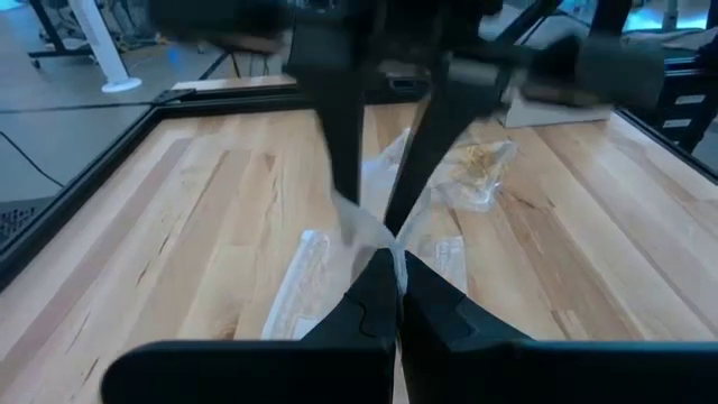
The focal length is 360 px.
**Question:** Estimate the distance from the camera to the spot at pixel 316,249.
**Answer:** 13.9 inches

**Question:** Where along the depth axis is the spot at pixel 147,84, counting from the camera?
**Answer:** 118.6 inches

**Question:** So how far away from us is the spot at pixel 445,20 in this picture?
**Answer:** 5.2 inches

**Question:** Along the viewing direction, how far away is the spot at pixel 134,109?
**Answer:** 102.6 inches

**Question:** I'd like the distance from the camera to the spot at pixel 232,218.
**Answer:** 15.7 inches

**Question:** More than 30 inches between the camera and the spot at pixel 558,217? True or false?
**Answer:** false

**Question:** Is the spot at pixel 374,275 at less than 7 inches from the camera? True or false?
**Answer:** true

